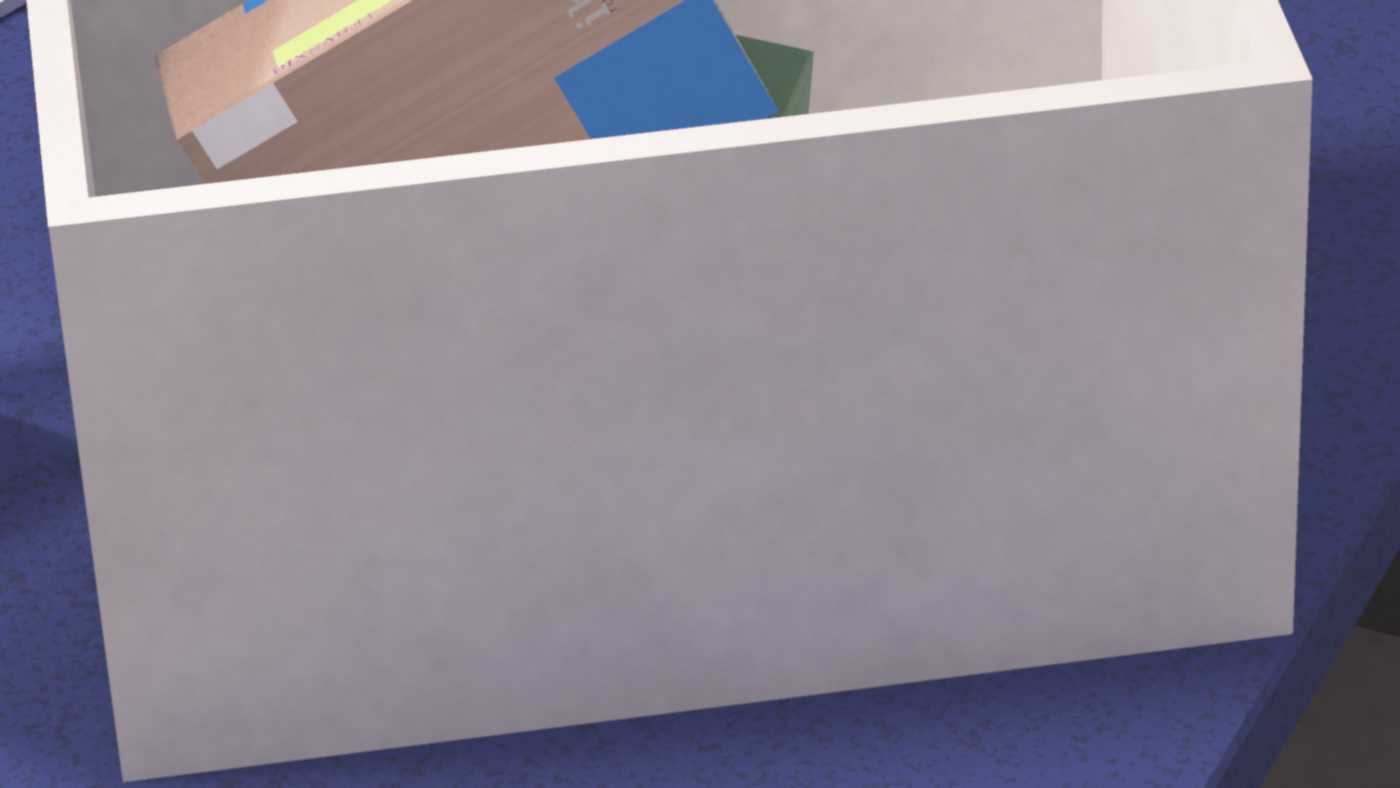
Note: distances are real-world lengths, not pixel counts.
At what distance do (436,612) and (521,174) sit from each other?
131 mm

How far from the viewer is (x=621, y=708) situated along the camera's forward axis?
1367 millimetres

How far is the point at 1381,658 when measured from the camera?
2.336m

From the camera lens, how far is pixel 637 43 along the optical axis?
1.346m

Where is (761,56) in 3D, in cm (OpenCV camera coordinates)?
(1.6, -8.8, 141.0)

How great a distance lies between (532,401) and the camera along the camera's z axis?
51.43 inches

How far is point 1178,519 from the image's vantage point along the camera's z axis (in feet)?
4.456

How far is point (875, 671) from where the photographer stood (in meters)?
1.373

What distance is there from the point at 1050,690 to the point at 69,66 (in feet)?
0.962

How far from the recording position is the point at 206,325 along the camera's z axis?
1.279m

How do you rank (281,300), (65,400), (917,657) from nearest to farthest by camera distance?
(281,300) < (917,657) < (65,400)

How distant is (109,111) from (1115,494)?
305mm

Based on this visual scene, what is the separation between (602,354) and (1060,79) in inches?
9.91

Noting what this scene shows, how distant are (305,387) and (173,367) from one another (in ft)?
0.106

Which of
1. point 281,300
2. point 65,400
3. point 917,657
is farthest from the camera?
point 65,400

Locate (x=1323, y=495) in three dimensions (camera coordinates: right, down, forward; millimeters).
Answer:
(165, 27, 1432)

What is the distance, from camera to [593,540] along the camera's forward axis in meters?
1.334

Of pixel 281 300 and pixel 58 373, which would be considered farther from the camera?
pixel 58 373

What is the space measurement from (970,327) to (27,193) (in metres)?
0.367

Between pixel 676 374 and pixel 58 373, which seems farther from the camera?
pixel 58 373

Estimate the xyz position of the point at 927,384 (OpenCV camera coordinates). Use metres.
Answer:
(0.056, -0.002, 1.321)

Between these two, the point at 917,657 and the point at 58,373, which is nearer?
the point at 917,657

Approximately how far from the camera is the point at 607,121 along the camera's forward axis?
1353 mm
